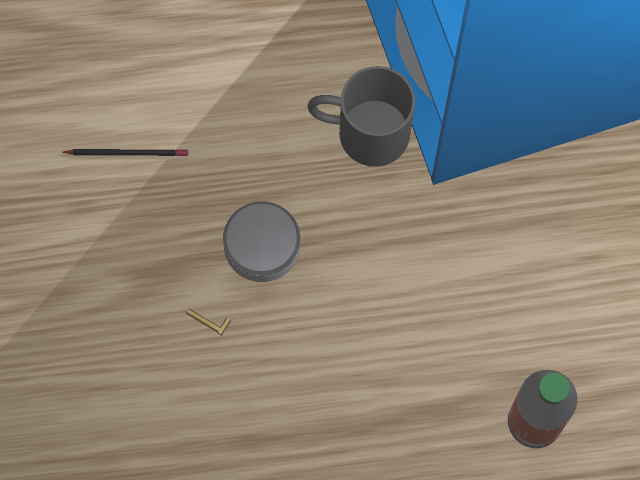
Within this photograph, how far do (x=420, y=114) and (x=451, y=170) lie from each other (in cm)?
8.6

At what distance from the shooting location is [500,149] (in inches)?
86.40

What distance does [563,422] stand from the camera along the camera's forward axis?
2041 mm

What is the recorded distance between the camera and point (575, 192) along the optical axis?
223.8 cm

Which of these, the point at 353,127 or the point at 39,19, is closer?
the point at 353,127

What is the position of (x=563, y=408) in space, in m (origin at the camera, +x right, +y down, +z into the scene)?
(0.247, 0.171, 2.024)

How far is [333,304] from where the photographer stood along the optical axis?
2.200 metres

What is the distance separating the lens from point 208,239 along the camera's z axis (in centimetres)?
222.0

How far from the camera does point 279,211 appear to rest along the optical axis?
86.33 inches

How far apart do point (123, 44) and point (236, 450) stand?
19.24 inches

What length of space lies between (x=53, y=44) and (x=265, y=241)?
1.142ft

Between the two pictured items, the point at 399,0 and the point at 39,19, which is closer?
the point at 399,0

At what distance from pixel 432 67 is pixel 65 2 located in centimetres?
47.4

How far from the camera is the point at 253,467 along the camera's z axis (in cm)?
214.8

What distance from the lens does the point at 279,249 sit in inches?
85.85

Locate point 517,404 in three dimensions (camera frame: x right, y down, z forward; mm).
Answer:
(204, 170, 2066)
